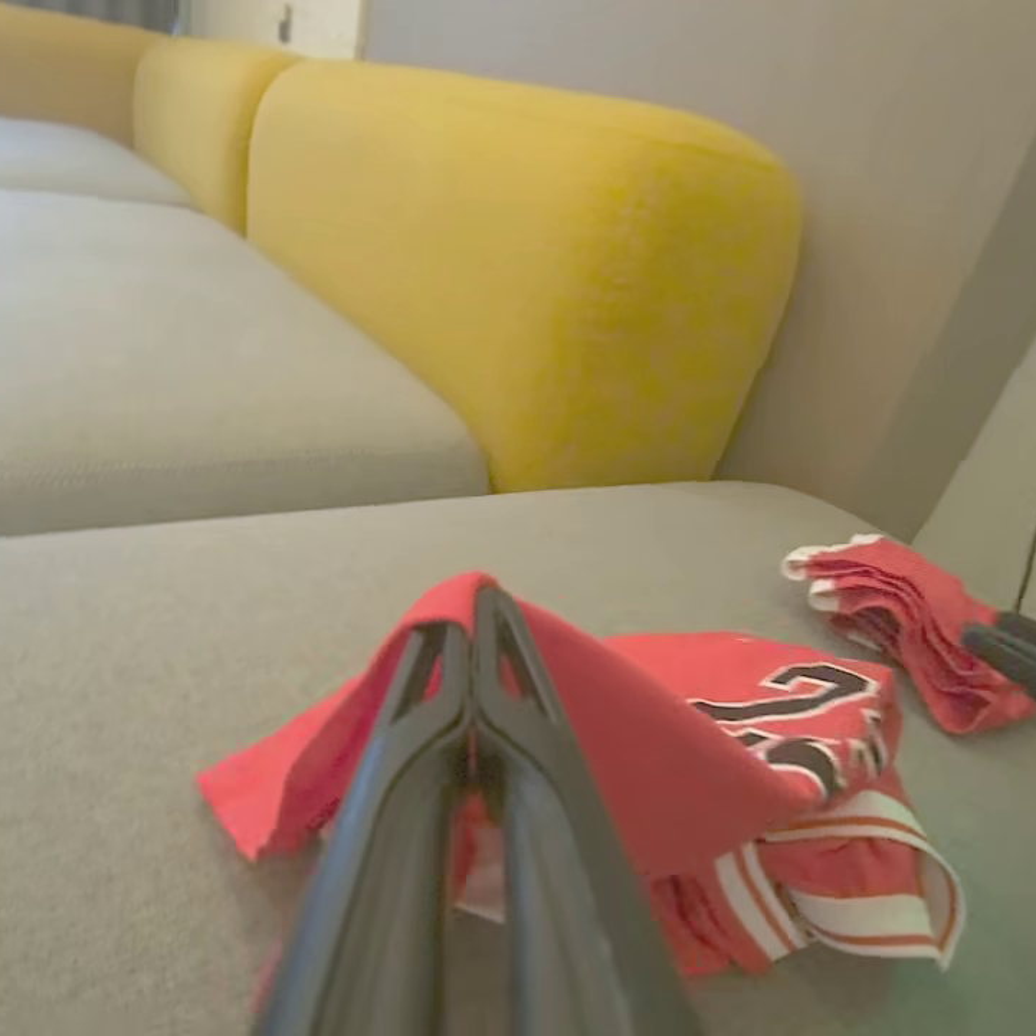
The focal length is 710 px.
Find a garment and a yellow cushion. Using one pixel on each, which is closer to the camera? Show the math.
Garment: at (833, 865), depth ≈ 25.2 cm
Yellow cushion: at (546, 232), depth ≈ 71.6 cm
Depths: 25.2 < 71.6
Closer: garment
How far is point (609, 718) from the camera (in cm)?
13.0
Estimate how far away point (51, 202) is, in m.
1.196
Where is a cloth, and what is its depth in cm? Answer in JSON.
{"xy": [898, 602], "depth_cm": 42.2}
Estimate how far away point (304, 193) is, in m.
1.220
